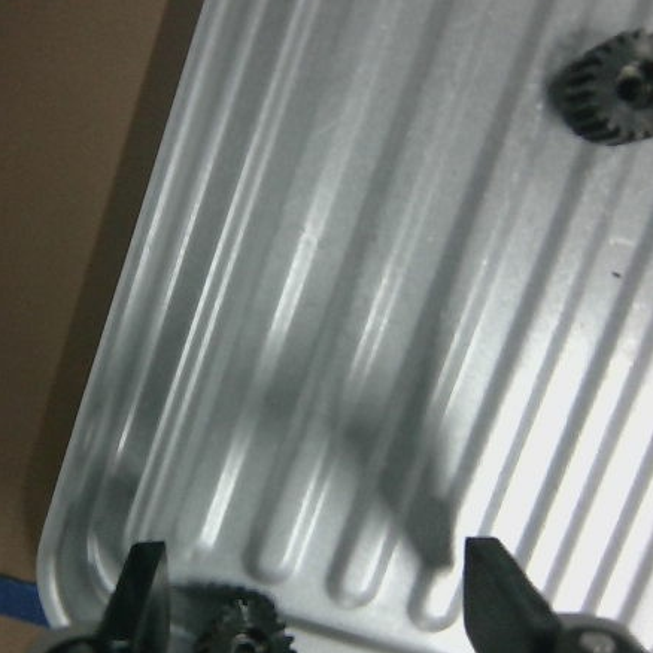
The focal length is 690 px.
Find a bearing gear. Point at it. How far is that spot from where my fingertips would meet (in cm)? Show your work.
Where the fingertips would meet: pixel (315, 576), depth ≈ 16.0 cm
Bearing gear: pixel (622, 91), depth ≈ 14.0 cm
Ahead = object depth − fingertip depth = 14.0 − 16.0 = -2.0 cm
Right of the fingertips ≈ 6.1 cm
Down from the fingertips ≈ -10.6 cm
Straight-line distance = √(ahead² + right² + down²) = √((-2.0)² + 6.1² + (-10.6)²) = 12.4 cm
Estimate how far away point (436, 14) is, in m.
0.141
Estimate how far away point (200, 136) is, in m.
0.143
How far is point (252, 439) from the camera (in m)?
0.152
